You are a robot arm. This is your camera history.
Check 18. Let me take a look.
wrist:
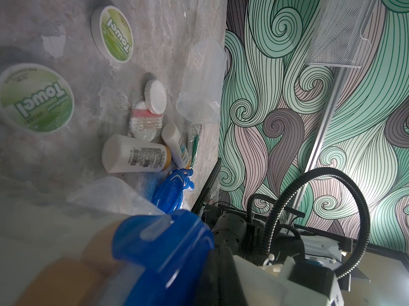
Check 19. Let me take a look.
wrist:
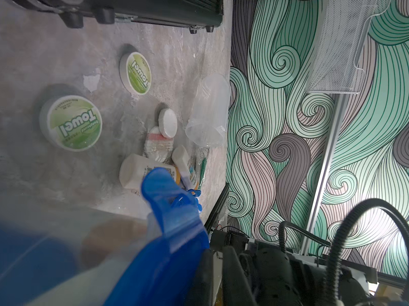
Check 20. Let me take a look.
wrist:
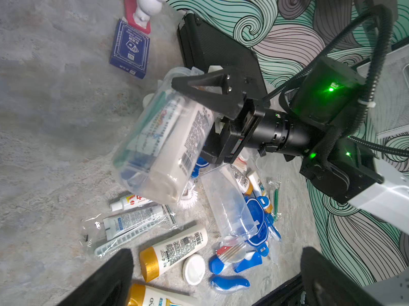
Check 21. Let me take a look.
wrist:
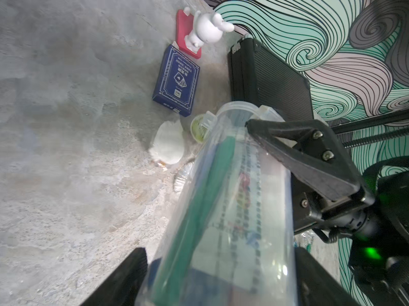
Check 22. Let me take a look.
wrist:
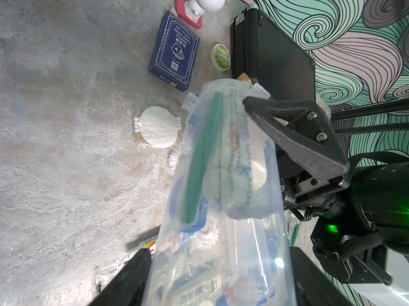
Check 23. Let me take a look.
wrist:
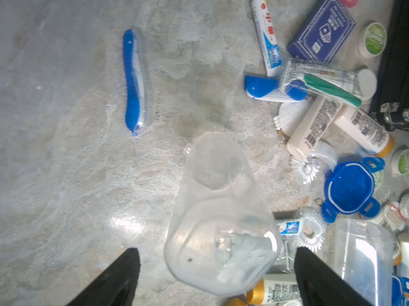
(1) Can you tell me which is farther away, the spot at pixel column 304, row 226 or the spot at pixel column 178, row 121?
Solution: spot at pixel column 304, row 226
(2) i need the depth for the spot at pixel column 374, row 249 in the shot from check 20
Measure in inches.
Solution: 23.4
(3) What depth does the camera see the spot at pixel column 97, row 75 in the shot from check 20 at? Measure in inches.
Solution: 12.0
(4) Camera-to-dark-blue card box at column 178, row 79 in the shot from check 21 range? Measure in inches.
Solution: 10.9
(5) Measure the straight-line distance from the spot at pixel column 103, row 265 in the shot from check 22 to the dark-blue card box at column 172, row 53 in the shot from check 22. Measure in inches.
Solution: 11.3
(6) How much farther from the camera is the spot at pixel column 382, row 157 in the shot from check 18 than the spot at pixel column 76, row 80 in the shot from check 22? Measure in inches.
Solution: 16.9
